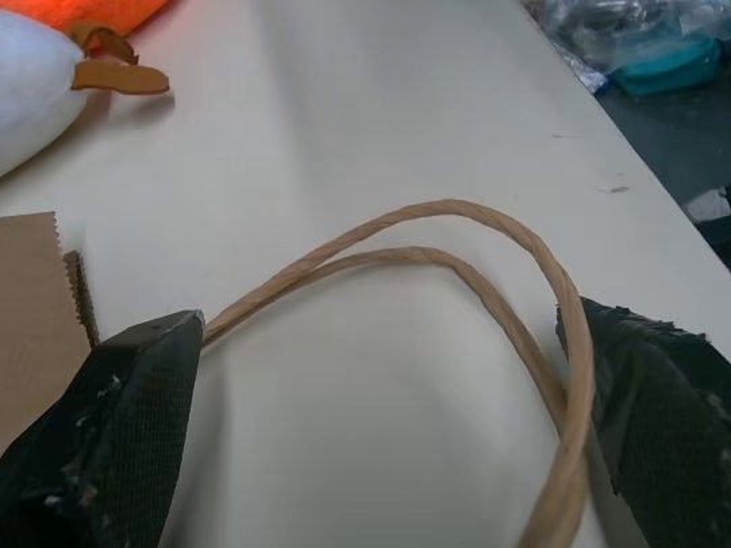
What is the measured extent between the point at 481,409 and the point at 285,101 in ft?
0.42

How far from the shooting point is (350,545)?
9.6 cm

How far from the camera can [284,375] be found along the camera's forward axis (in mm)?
119

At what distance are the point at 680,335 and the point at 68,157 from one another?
19.9cm

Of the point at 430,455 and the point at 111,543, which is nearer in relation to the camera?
the point at 111,543

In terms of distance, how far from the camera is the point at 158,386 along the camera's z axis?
7.8cm

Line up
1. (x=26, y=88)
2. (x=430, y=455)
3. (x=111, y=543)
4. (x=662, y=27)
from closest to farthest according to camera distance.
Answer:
(x=111, y=543) → (x=430, y=455) → (x=26, y=88) → (x=662, y=27)

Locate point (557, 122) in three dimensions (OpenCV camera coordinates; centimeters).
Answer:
(5.6, -4.4, 15.8)

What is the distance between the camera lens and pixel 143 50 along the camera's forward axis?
0.740ft

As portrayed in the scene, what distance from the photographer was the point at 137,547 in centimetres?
6.7

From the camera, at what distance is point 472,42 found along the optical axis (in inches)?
7.44

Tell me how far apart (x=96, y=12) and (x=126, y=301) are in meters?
0.14

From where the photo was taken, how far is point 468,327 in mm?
119

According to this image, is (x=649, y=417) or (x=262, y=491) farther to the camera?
(x=262, y=491)

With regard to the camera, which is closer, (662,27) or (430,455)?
(430,455)

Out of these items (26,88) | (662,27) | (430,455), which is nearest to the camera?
(430,455)

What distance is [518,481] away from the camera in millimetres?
98

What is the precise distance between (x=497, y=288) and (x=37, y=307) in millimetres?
106

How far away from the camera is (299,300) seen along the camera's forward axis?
13.1cm

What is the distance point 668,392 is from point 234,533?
0.258ft

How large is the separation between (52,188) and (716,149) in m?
0.93

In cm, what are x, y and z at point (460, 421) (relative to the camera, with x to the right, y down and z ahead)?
(1.9, 3.0, 10.7)

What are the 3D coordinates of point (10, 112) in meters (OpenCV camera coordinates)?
(-0.114, -0.052, 0.167)
